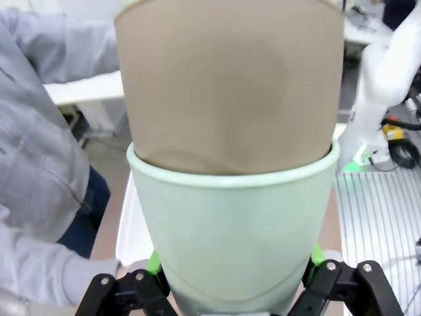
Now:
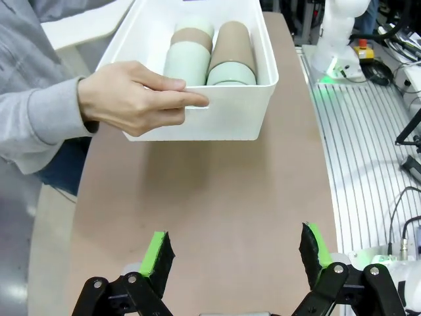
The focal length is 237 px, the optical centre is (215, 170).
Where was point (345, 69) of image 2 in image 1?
[373, 154]
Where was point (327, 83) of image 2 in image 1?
[353, 171]
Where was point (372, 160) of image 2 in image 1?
[391, 258]
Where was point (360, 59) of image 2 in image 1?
[389, 141]
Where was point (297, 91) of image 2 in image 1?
hidden
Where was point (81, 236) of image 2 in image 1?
out of view
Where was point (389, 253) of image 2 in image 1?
out of view
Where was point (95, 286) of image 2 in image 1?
on the gripper
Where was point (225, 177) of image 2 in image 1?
hidden
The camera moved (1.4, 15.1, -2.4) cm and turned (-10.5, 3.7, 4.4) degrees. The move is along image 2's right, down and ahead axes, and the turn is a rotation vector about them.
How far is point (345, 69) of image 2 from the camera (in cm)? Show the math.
Match in image 1: (373, 154)
Lens distortion: too large to triangulate
Estimated depth ≈ 76.2 cm
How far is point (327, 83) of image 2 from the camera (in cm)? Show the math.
Match in image 1: (353, 171)
Lens distortion: too large to triangulate
Estimated depth ≈ 78.8 cm
